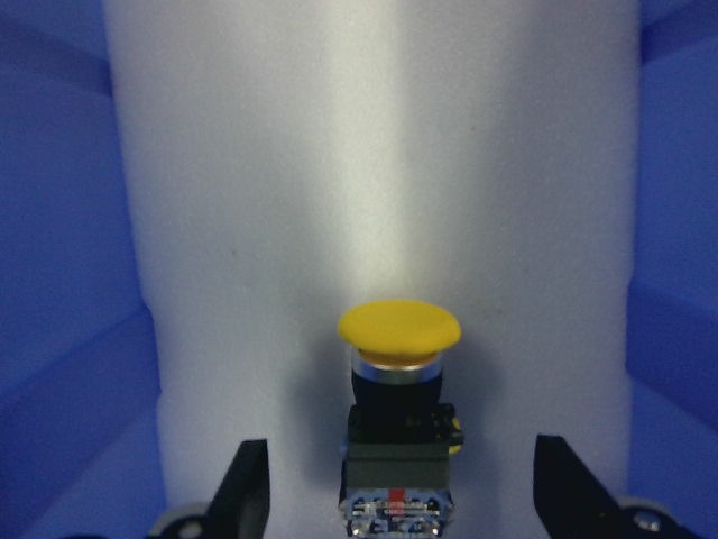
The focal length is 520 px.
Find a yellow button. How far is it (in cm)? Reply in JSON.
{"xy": [410, 328], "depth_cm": 16.3}
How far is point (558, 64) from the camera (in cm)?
17.1
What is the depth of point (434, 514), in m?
0.165
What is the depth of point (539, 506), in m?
0.147
